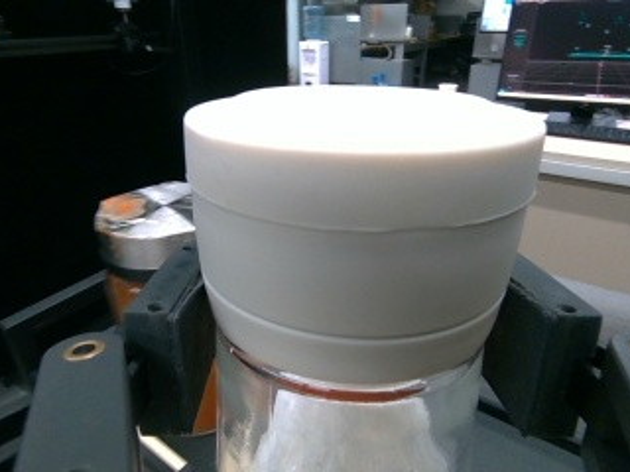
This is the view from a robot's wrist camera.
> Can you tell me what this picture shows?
A clear container with a large white lid sits between dark gripper jaws, with another container behind it and a room with a computer screen in the background.
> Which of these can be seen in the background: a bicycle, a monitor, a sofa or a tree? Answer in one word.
Monitor
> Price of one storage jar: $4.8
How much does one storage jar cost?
$4.8
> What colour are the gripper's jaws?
Black or dark grey
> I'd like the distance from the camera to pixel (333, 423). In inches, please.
around 2.9 inches
